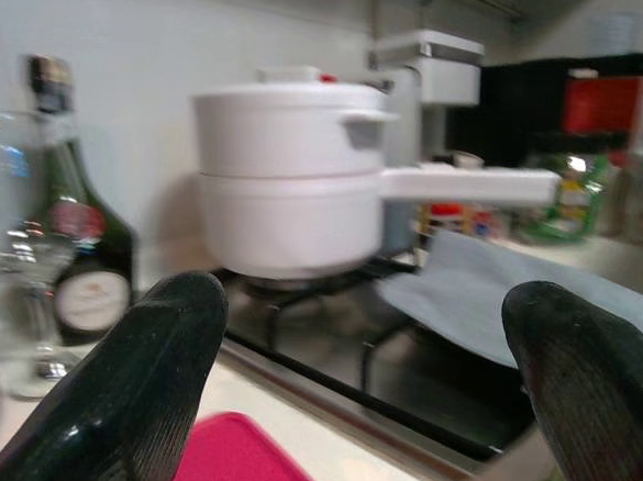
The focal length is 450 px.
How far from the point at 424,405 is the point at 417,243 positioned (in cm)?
38.8

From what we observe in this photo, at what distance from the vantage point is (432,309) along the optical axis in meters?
0.33

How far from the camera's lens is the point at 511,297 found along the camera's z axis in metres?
0.10

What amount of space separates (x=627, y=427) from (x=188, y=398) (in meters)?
0.07

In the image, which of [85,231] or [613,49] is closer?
[85,231]

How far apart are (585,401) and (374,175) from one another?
0.37 m

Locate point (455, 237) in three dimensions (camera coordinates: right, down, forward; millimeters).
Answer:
(127, -2, 420)

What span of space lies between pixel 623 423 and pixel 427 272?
1.125ft

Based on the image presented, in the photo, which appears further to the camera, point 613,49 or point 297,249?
point 613,49

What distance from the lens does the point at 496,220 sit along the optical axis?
0.62 metres

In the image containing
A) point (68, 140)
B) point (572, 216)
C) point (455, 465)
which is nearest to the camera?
point (455, 465)

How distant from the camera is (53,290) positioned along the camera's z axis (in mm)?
359

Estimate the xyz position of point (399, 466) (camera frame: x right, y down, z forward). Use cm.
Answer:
(4.6, 13.3, 25.9)

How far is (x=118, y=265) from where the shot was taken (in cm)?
39.7

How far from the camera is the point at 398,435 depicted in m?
0.27

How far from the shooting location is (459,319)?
31.3cm

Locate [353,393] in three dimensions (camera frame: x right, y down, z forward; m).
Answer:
(0.022, 0.104, 0.300)

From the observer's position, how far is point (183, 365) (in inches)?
2.82

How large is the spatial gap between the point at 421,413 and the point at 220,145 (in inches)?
10.67

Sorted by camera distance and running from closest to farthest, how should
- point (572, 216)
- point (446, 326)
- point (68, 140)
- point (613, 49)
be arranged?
point (446, 326) → point (68, 140) → point (572, 216) → point (613, 49)

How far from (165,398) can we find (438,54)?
81.9 centimetres

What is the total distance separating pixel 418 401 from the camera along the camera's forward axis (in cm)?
29.1

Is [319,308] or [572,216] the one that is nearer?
[319,308]
